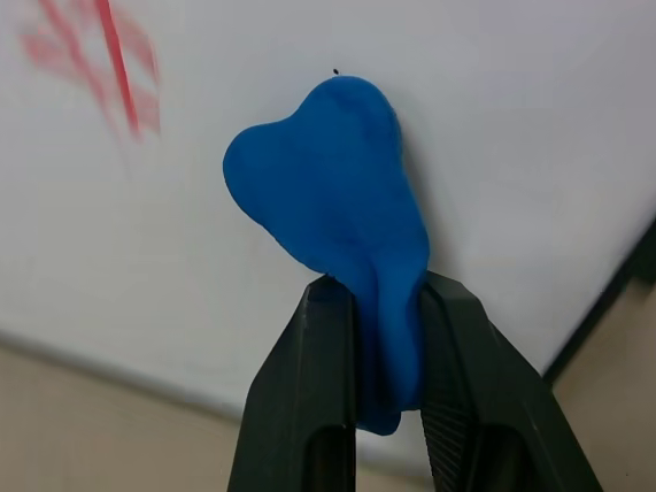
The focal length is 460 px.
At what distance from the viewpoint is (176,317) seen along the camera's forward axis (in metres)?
0.141

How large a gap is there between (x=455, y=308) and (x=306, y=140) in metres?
0.045

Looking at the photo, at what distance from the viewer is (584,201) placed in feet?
0.335

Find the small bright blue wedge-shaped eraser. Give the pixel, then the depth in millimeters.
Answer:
(329,195), 93 millimeters

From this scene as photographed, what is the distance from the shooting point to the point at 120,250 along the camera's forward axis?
131 millimetres

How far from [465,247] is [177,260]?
79mm

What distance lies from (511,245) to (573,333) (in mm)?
30

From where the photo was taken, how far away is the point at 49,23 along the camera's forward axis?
103 mm

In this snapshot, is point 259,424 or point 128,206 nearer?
point 259,424

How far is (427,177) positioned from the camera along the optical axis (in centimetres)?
10.7

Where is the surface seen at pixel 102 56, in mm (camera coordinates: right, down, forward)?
(-53, -45, 106)

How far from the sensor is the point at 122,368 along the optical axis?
0.157m

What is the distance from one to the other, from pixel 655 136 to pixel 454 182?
4.2cm

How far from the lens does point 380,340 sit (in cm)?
8.2

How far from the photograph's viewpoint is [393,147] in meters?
0.092

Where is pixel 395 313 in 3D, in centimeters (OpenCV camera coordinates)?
(1.2, 1.2, 8.2)

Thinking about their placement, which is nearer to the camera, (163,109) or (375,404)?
(375,404)

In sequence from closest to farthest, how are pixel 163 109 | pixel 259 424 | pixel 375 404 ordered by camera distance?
pixel 259 424
pixel 375 404
pixel 163 109
